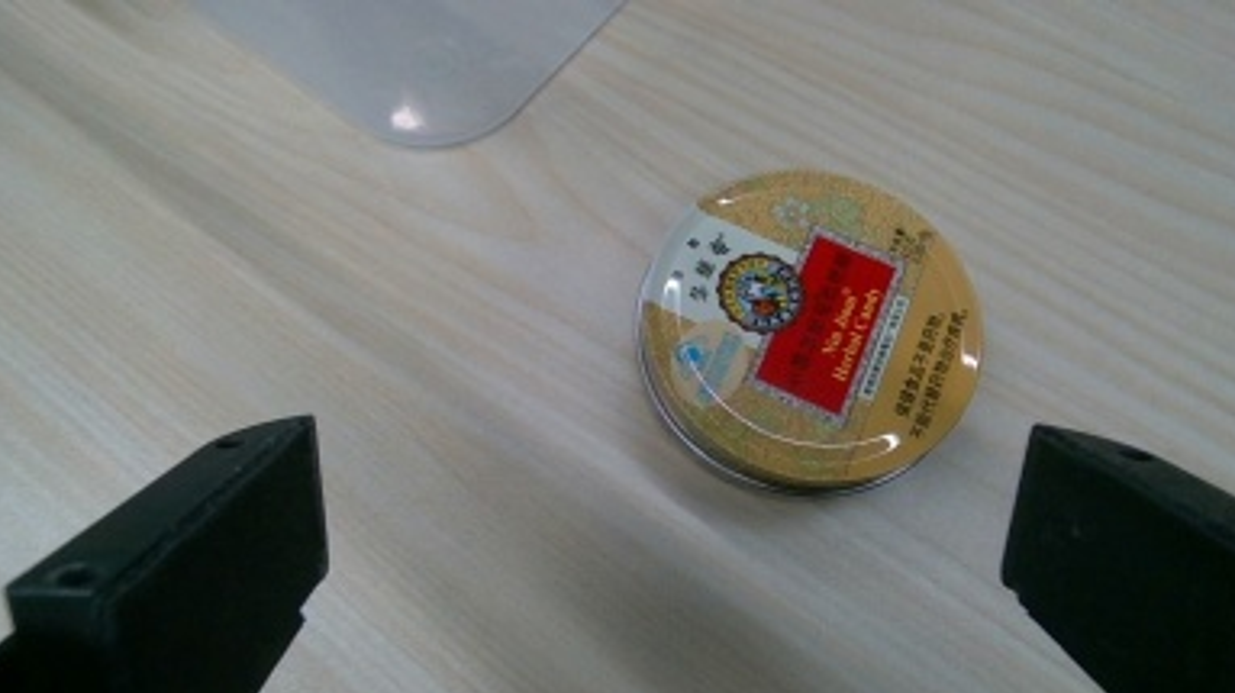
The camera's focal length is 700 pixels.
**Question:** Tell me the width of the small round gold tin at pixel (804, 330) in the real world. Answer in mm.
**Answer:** roughly 70 mm

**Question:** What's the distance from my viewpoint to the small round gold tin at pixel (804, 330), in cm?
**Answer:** Depth: 14.2 cm.

